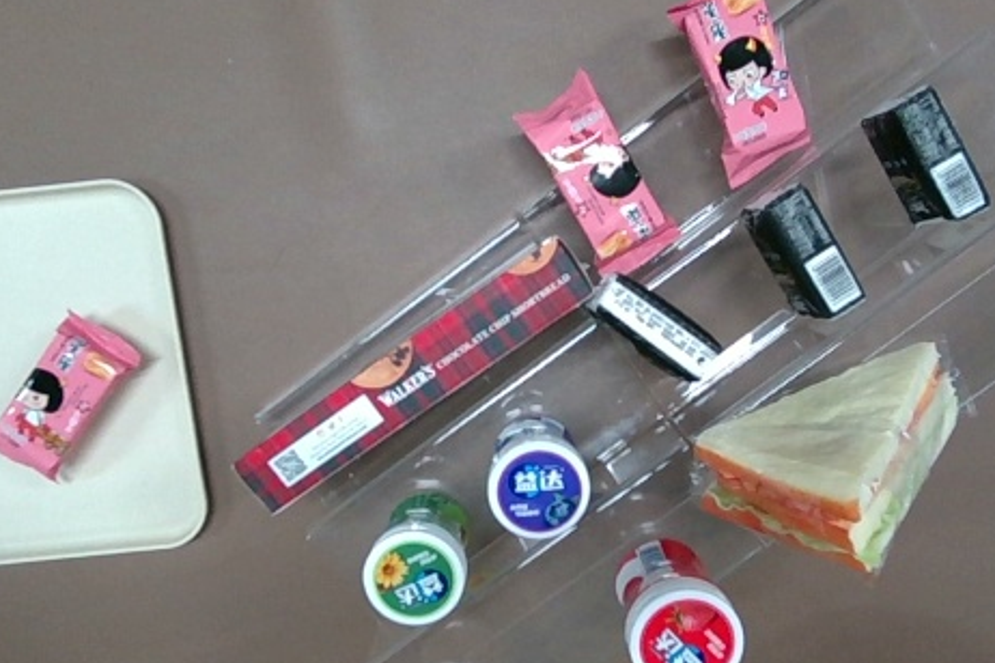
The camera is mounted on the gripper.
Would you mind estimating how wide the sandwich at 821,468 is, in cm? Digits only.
12.0
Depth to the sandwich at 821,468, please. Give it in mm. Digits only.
374
